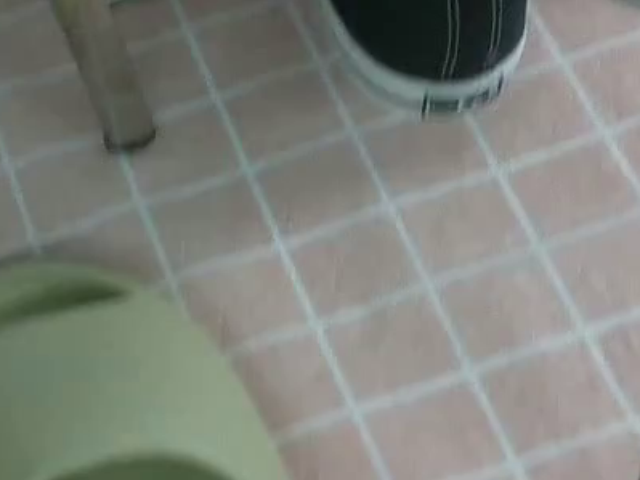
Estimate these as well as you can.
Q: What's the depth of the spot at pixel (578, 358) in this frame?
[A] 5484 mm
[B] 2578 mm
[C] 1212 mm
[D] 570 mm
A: D
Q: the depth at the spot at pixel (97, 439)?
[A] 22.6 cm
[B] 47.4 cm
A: B
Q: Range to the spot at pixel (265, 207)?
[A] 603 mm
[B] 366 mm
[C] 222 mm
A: A
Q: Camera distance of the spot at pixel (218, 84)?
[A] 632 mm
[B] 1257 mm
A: A
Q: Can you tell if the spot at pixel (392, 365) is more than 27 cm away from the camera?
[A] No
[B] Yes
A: B
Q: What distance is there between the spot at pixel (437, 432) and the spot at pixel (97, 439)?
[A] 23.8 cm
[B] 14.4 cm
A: B
